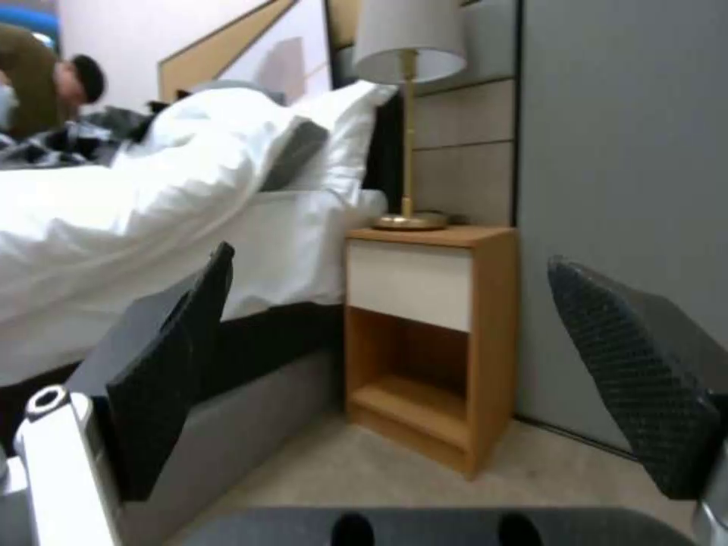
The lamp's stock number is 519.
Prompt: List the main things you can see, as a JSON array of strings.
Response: ["bed", "pillows", "white bedding", "lamp", "nightstand", "person", "framed picture", "gripper fingers"]

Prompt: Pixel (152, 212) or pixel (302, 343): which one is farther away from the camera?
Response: pixel (302, 343)

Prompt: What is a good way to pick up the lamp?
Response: Grip the stem and lift it upright.

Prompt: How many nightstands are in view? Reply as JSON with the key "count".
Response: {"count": 1}

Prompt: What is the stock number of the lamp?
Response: 519

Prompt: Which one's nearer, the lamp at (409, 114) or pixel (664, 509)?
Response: pixel (664, 509)

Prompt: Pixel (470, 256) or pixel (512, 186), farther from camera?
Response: pixel (512, 186)

